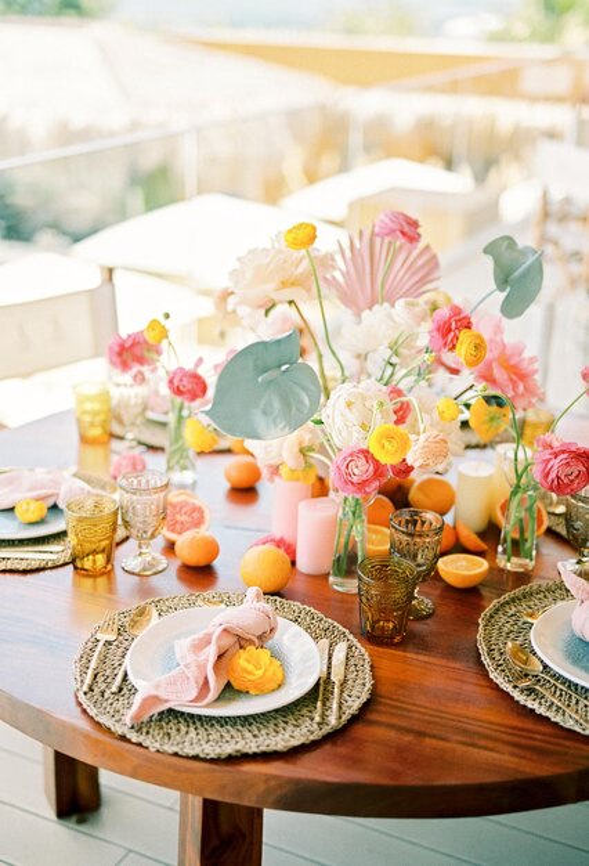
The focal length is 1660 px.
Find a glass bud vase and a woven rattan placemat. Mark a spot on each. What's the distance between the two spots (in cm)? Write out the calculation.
Glass bud vase: pixel (349, 544), depth ≈ 227.4 cm
Woven rattan placemat: pixel (224, 728), depth ≈ 192.3 cm
Gap across the image ≈ 24.5 cm
Depth gap = 227.4 - 192.3 = 35.1 cm
Total distance = √(gap across the image² + depth gap²) = √(24.5² + 35.1²) = 42.8 cm
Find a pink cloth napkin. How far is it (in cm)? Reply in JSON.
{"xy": [208, 659], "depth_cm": 196.1}
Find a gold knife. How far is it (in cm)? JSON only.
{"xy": [338, 678], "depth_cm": 201.3}
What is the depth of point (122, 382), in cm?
280.7
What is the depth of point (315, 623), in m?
2.149
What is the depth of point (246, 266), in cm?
227.8
